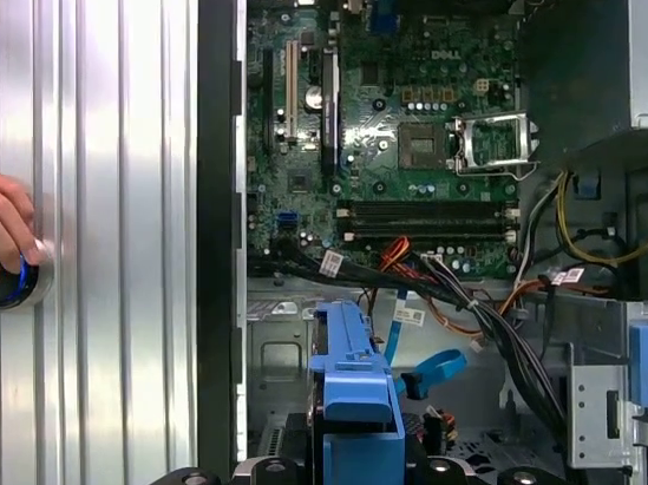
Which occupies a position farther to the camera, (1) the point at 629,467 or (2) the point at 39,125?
(2) the point at 39,125

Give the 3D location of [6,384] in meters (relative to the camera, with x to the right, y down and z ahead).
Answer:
(-0.294, 0.131, 0.423)

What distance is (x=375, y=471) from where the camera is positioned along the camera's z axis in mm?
115

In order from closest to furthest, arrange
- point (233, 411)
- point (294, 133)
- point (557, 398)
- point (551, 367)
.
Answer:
1. point (233, 411)
2. point (557, 398)
3. point (551, 367)
4. point (294, 133)

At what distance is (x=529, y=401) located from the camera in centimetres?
30.9

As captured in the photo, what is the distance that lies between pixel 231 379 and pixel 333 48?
25.3 cm

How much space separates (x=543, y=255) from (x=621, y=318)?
155mm

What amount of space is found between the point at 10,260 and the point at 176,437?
21.2cm

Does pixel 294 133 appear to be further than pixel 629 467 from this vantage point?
Yes

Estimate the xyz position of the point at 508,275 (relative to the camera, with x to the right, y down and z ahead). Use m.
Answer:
(0.166, 0.030, 0.422)

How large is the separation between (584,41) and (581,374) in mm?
233

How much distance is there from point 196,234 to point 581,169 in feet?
1.090

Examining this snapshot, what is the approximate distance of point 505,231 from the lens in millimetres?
409

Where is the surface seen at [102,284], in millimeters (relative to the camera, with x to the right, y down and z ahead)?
(-207, 40, 432)

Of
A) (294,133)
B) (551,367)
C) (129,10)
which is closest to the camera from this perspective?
(551,367)

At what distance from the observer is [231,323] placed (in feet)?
0.856

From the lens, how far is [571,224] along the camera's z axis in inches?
17.11

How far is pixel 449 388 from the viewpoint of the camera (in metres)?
0.431

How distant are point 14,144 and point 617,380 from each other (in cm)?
51.9

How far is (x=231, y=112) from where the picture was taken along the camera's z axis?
26.8 cm

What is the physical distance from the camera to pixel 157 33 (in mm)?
443

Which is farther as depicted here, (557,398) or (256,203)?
(256,203)

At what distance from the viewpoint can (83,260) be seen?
43.2cm
